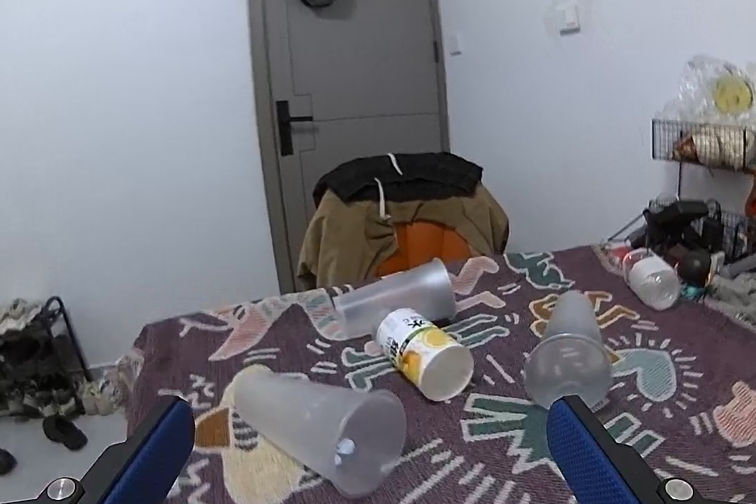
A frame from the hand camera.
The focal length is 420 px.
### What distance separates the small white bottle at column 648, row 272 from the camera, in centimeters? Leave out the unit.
53.2

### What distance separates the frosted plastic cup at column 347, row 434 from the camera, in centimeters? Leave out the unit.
28.3

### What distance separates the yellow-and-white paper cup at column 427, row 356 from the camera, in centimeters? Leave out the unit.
39.7

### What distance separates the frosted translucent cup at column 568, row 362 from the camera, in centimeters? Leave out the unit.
35.9

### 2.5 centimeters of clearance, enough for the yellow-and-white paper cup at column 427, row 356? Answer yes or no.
No.

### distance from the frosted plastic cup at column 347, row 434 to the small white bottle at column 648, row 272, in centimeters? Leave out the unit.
51.2

